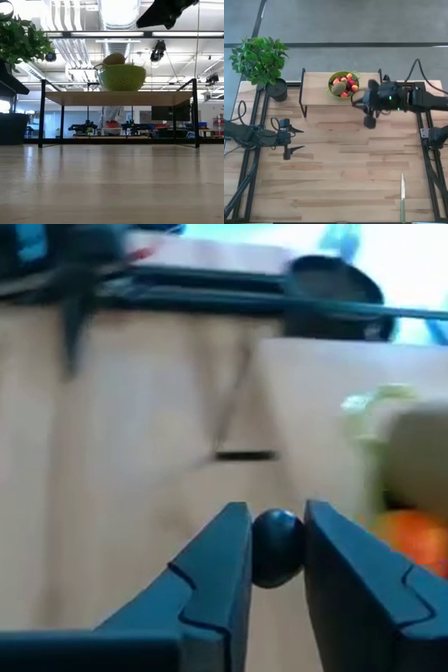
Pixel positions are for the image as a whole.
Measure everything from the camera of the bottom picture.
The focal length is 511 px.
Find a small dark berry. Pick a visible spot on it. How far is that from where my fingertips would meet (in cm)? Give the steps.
Where the fingertips would meet: pixel (288, 532), depth ≈ 10.9 cm
Small dark berry: pixel (274, 548), depth ≈ 10.1 cm
Forward = object depth - fingertip depth = 10.1 - 10.9 = -0.8 cm
Right of the fingertips ≈ -0.4 cm
Down from the fingertips ≈ 0.2 cm
Straight-line distance = √(forward² + right² + down²) = √((-0.8)² + (-0.4)² + 0.2²) = 0.9 cm
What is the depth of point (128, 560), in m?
0.411
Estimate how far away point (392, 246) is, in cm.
273.3
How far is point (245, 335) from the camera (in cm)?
63.3
